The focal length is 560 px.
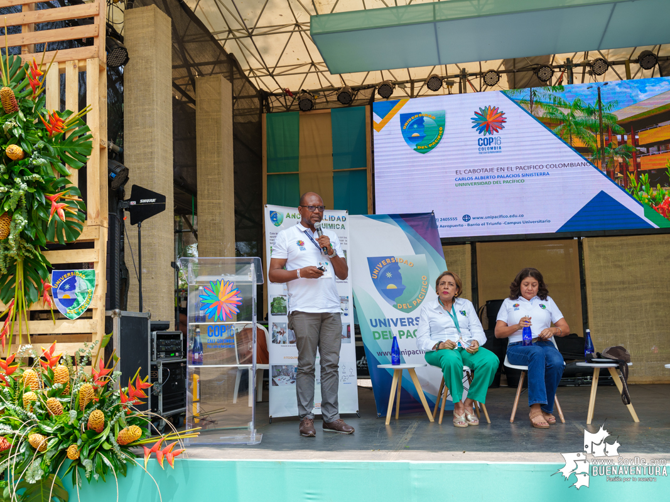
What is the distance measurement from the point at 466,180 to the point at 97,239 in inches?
255

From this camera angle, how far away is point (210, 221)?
25.5ft

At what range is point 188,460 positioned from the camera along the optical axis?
7.70ft

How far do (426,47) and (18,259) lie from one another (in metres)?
5.41

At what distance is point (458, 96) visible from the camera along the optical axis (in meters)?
8.62

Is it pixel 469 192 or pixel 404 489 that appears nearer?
pixel 404 489

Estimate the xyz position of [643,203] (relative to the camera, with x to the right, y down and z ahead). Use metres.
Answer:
(4.43, -0.68, 8.13)

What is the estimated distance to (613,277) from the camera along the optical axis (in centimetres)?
813

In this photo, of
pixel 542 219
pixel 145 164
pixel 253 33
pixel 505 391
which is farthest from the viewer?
pixel 253 33

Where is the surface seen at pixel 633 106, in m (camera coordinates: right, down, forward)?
(4.42, -2.13, 8.36)

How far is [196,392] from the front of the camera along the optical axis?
3.42m

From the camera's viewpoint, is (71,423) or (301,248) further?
(301,248)

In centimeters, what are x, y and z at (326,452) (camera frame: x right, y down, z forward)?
(-4, 88, 244)

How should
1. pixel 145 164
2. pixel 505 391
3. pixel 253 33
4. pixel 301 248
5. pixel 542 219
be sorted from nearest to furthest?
pixel 301 248 → pixel 145 164 → pixel 505 391 → pixel 542 219 → pixel 253 33

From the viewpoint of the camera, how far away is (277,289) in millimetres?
4610

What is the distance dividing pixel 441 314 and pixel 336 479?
215 cm

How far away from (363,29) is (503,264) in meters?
4.15

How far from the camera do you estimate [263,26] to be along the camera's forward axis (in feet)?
31.7

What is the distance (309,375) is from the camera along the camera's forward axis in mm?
3597

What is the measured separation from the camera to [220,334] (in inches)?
135

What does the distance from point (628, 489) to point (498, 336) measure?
210cm

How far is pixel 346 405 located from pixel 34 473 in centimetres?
266

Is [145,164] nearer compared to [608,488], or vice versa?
[608,488]
